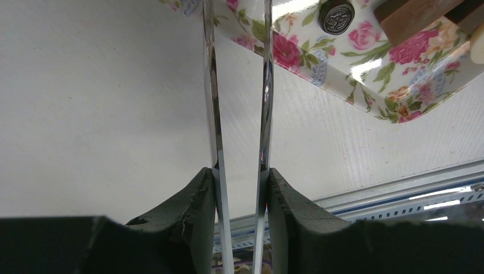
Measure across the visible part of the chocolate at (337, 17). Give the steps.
True span ~ 1.8 cm
Edges: (318, 17), (353, 17)
Apparent span = 353 - 318 = 35 px
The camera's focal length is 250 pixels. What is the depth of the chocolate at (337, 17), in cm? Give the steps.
Distance = focal length * true span / apparent span = 250 * 1.8 / 35 = 12.9 cm
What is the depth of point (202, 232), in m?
0.08
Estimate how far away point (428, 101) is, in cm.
17.7
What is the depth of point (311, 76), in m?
0.15
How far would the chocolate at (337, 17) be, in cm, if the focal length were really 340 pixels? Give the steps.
Distance = focal length * true span / apparent span = 340 * 1.8 / 35 = 17.5 cm
